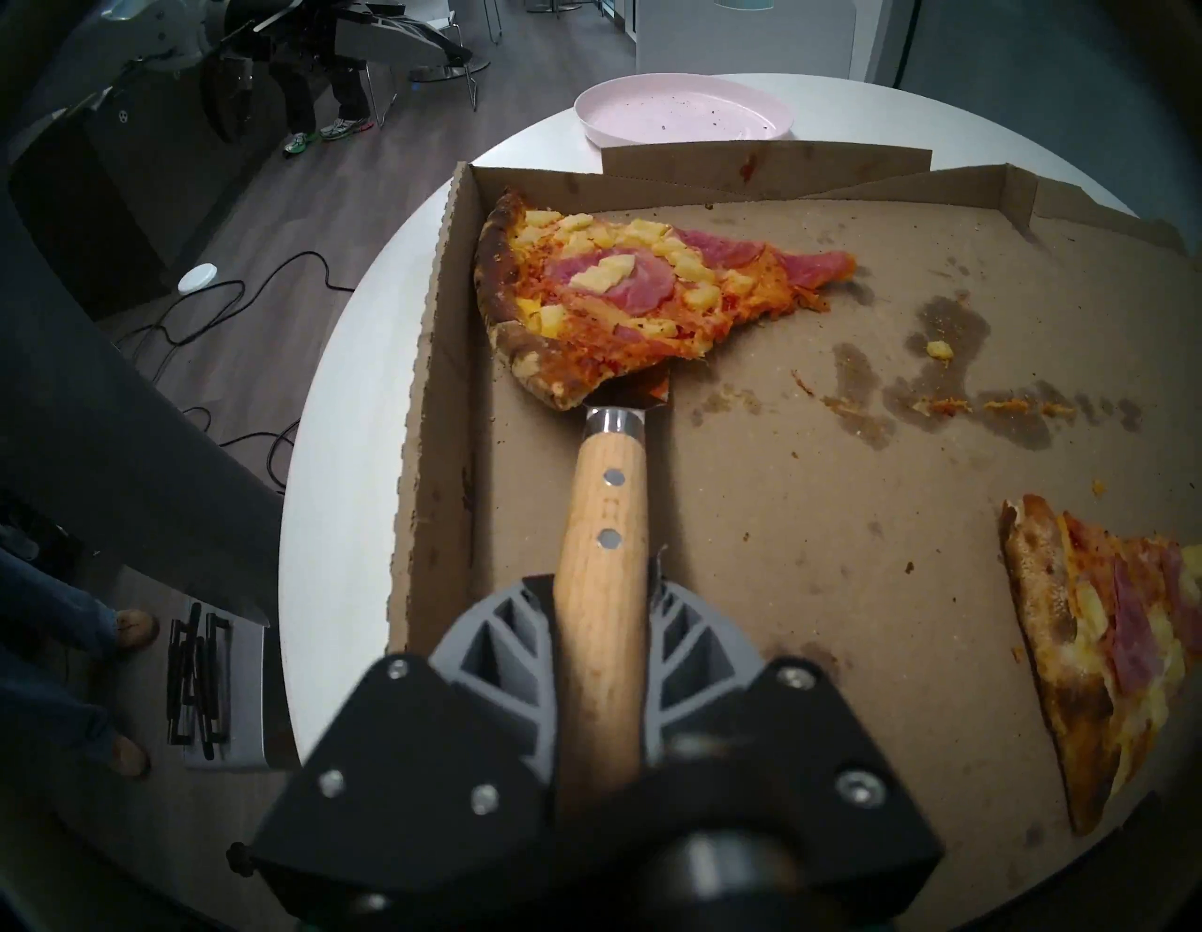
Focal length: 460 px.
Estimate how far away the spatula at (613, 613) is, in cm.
9.9
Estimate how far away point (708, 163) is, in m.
0.281
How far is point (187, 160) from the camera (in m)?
1.583
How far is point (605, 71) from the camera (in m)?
2.527
